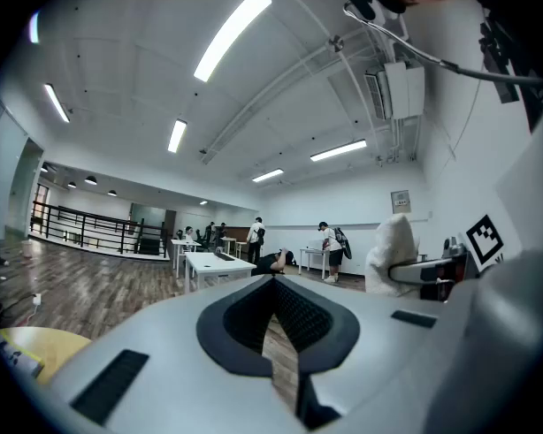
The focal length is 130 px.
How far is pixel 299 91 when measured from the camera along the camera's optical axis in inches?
69.94

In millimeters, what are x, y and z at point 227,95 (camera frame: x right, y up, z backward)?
(-828, 2282, -1905)

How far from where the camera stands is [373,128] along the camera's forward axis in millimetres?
1814

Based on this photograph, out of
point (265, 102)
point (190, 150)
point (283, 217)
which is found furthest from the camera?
point (283, 217)

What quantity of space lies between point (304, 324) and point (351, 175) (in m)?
4.294

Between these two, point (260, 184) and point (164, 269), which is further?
point (260, 184)

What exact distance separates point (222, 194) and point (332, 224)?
3941 mm

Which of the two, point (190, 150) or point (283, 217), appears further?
point (283, 217)

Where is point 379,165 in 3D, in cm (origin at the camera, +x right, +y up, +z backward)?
(290.1, 135.2, -284.9)

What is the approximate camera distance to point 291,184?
15.978 feet

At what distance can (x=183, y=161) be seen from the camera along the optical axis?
3.714 metres

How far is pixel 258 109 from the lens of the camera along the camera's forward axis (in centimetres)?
218.9

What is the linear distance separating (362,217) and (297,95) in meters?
3.232

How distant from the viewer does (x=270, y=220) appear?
5570mm

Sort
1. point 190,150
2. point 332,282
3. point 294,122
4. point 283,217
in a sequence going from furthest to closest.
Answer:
1. point 283,217
2. point 190,150
3. point 332,282
4. point 294,122

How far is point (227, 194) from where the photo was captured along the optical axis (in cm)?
491.1

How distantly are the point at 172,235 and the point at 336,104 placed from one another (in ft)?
21.274

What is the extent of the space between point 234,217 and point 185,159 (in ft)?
11.217

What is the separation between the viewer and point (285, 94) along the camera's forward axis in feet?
6.094

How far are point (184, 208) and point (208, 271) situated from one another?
493.6cm

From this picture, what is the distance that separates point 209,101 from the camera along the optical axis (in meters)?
1.987

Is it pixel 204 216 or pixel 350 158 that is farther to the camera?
pixel 204 216

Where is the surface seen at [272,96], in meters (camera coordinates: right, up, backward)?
(0.025, 2.180, -1.908)
